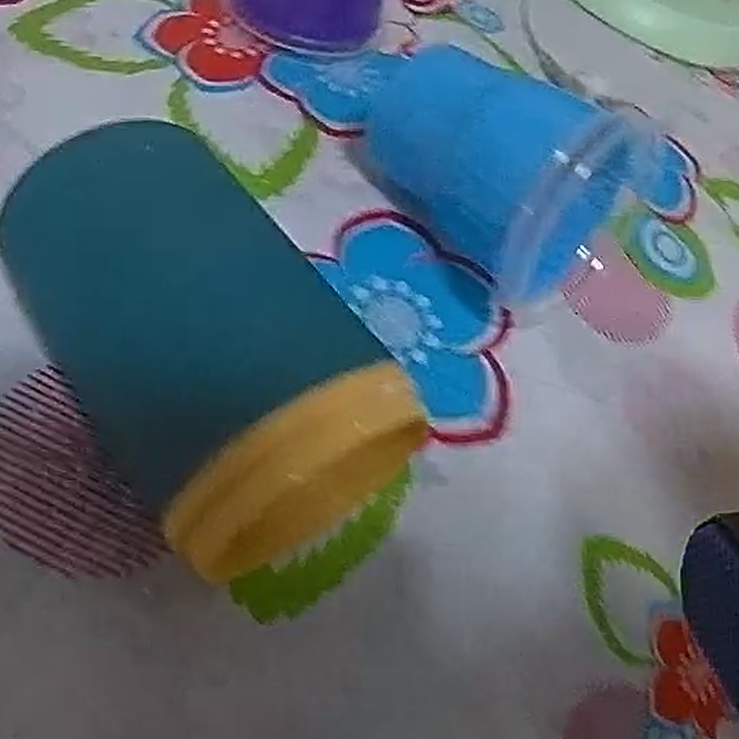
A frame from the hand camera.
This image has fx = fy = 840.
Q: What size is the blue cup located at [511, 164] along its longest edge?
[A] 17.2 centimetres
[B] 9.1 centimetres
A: [B] 9.1 centimetres
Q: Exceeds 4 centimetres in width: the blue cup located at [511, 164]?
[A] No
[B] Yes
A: [B] Yes
